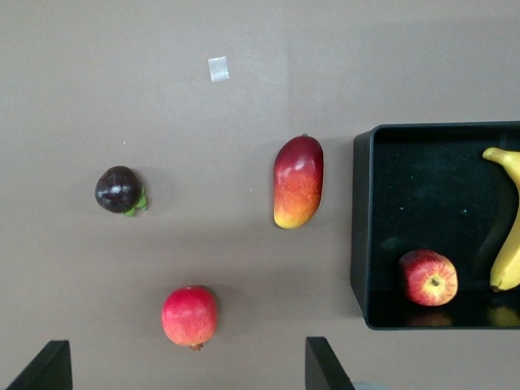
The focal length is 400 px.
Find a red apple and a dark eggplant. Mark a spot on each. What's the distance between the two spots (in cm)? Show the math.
Red apple: pixel (428, 275), depth ≈ 49.5 cm
Dark eggplant: pixel (120, 188), depth ≈ 50.9 cm
Offset across the image ≈ 40.3 cm
Depth offset = 50.9 − 49.5 = 1.4 cm
Total distance = √(offset across the image² + depth offset²) = √(40.3² + 1.4²) = 40.3 cm
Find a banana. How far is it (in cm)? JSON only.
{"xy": [516, 260], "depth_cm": 51.5}
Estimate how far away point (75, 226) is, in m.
0.574
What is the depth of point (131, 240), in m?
0.571
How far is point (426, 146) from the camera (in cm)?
52.9
